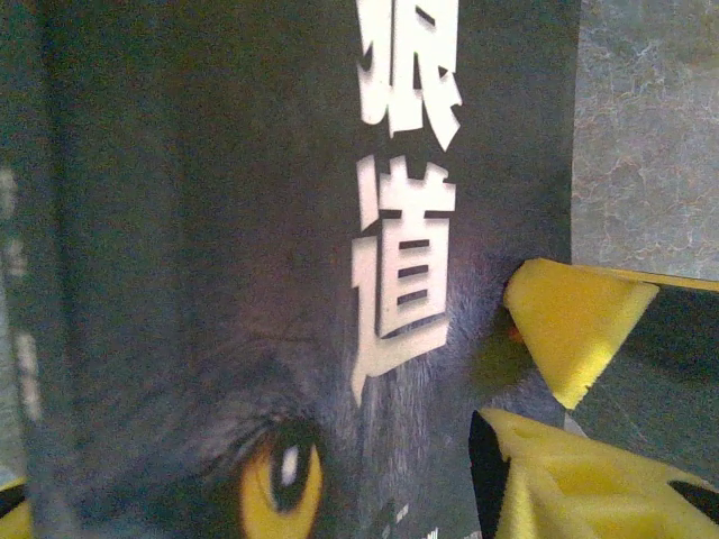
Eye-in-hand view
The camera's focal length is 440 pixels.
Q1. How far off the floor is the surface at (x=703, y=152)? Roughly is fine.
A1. around 0.00m

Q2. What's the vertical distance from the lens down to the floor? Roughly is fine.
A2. around 0.10m

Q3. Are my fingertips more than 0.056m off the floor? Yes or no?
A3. no

